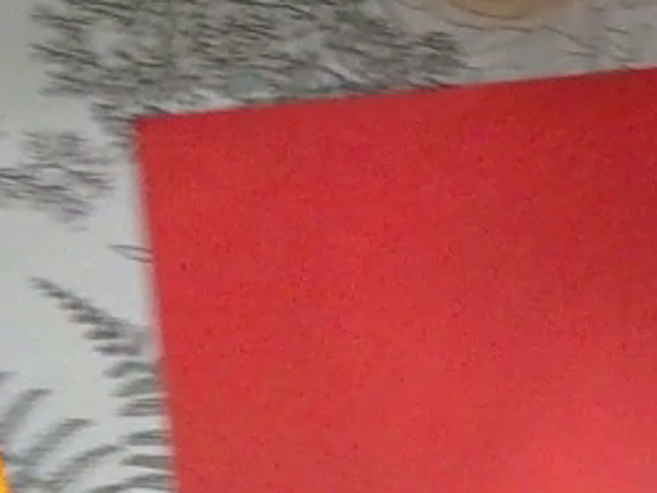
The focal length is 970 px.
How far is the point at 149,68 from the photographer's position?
191mm

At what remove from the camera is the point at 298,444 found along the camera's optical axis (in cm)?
20.1

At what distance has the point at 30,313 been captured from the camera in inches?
7.78

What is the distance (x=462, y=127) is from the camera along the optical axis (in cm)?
19.1

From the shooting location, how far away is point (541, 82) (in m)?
0.19

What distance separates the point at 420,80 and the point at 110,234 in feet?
0.22

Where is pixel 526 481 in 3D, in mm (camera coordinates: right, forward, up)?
(41, 201, -48)

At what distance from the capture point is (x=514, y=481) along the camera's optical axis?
0.20 metres

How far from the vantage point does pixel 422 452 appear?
201 millimetres

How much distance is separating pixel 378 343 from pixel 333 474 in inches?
1.09

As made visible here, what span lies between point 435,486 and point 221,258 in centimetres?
6.3

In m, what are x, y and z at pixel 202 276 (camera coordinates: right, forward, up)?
(-0.024, 0.196, -0.005)

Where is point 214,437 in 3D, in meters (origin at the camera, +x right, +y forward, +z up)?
(-0.022, 0.201, -0.037)

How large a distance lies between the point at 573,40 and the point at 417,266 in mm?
55

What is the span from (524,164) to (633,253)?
3.0cm

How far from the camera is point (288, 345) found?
0.649 ft

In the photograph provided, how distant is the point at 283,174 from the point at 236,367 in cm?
3.9

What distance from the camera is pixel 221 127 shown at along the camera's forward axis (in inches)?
7.56
